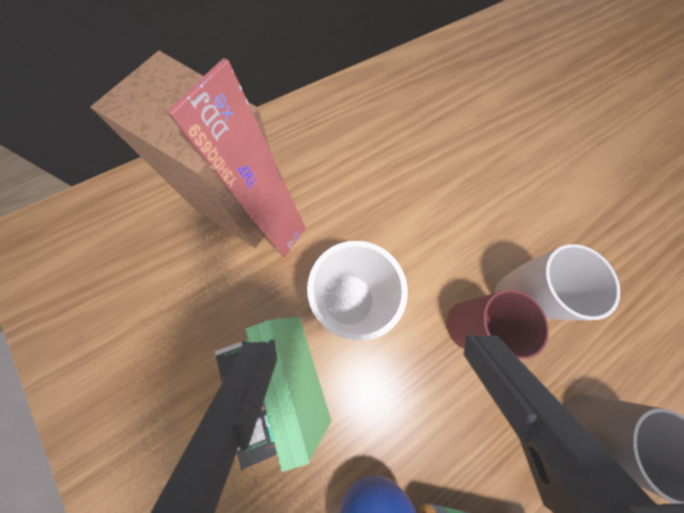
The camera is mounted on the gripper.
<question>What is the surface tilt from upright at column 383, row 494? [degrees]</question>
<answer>Roughly 25°.</answer>
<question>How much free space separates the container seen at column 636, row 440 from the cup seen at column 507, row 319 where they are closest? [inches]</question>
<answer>Roughly 4 in.</answer>
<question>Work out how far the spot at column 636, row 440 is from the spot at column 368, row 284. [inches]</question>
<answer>Roughly 10 in.</answer>
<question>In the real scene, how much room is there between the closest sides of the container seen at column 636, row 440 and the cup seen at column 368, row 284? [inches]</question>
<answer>Roughly 8 in.</answer>
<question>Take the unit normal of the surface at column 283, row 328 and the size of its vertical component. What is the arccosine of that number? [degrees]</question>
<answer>Roughly 73°.</answer>
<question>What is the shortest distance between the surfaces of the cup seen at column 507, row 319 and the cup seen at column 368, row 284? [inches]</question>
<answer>Roughly 3 in.</answer>
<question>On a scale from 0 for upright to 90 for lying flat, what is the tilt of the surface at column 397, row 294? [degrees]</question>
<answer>Roughly 5°.</answer>
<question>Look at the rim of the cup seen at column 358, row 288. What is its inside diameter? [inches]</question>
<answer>Roughly 3 in.</answer>
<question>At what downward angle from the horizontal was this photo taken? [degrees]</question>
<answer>Roughly 73°.</answer>
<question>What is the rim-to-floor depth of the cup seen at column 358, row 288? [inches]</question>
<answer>Roughly 3 in.</answer>
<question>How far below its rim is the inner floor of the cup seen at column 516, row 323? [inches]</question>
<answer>Roughly 3 in.</answer>
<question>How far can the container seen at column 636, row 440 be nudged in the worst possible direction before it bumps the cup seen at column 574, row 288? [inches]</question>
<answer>Roughly 3 in.</answer>
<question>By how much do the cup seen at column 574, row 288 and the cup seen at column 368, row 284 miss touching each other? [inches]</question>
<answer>Roughly 5 in.</answer>
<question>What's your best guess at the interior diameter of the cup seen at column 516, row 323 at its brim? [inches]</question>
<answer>Roughly 2 in.</answer>
